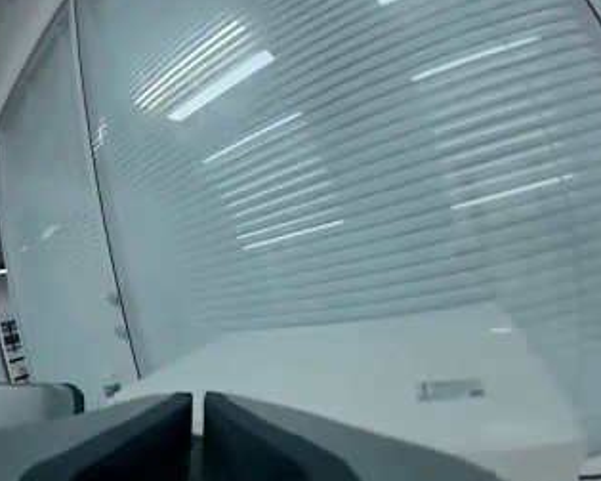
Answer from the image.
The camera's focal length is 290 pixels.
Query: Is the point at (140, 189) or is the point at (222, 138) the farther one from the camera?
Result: point at (140, 189)
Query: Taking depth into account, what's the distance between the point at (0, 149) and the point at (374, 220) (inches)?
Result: 74.0
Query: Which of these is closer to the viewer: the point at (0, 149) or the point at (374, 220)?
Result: point at (374, 220)
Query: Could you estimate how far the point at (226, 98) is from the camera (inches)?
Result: 19.7
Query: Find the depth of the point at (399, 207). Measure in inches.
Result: 16.7
